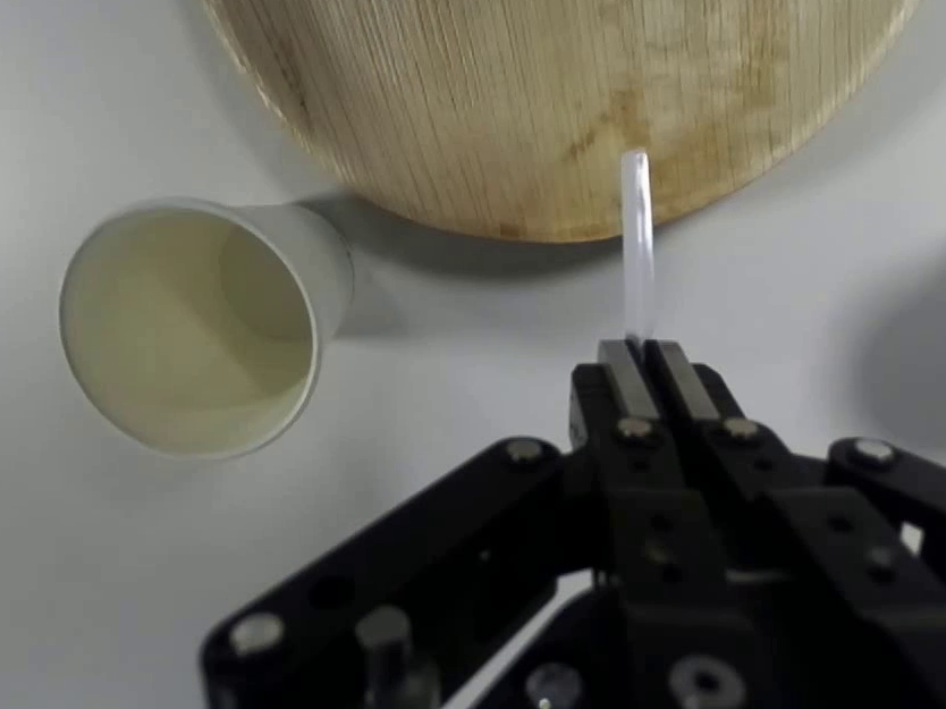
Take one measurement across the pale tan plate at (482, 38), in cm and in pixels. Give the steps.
Physical size: about 20.7 cm
Opposite edges: (243, 66), (872, 66)
Apparent size = 872 - 243 = 629 px
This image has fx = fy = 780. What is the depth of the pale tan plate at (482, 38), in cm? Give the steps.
Depth = focal length * physical size / apparent size = 780 * 20.7 / 629 = 25.7 cm
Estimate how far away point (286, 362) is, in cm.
28.8
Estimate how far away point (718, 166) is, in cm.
25.8
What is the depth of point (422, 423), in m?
0.317
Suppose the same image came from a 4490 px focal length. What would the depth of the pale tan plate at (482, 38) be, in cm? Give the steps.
Depth = focal length * physical size / apparent size = 4490 * 20.7 / 629 = 147.8 cm
